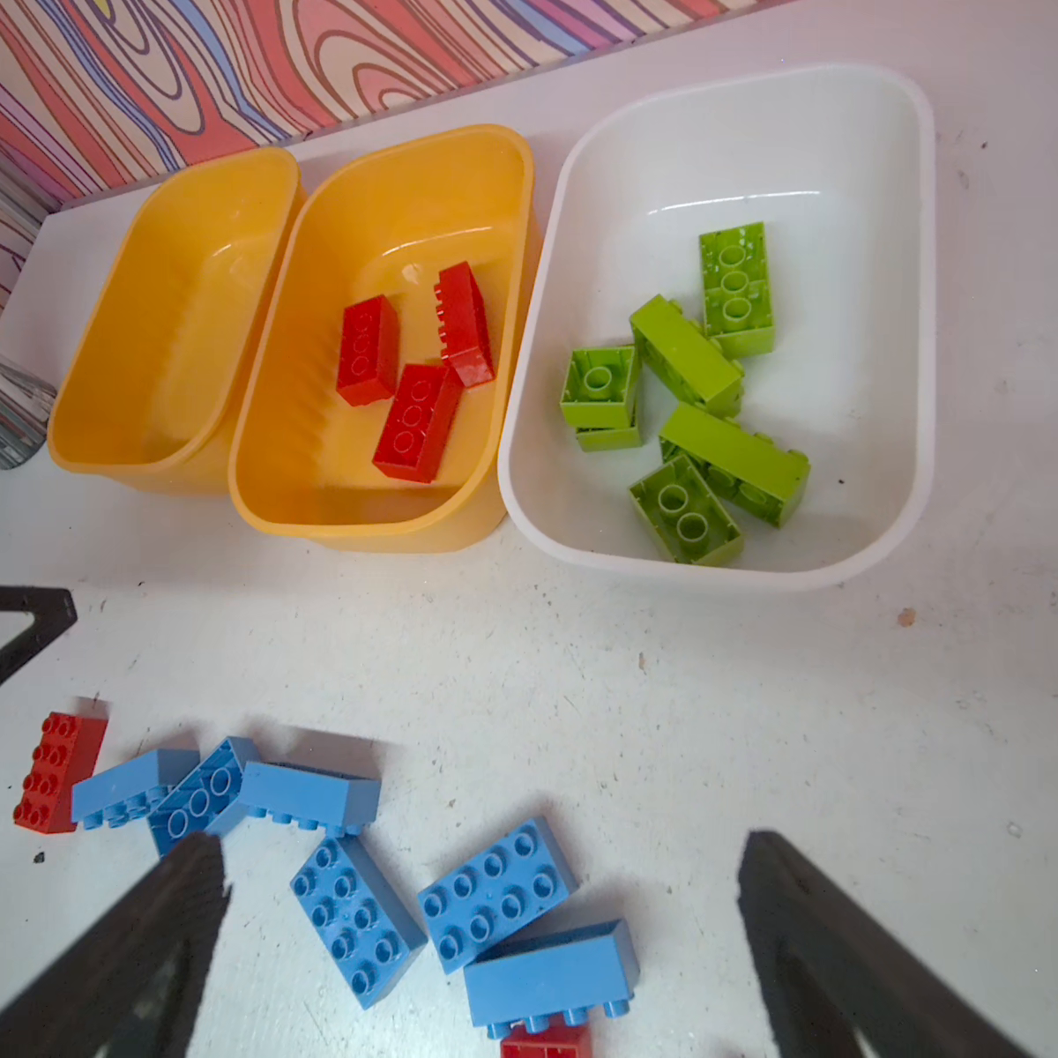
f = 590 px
Poking the red lego near [63, 758] so it drifts toward the blue brick near [517, 879]: left or right side, as the camera sees it? Format: JSON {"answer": "left"}
Would the red lego near [63, 758] take up less of the picture if it were relocated to the blue brick near [517, 879]'s position? Format: JSON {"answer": "no"}
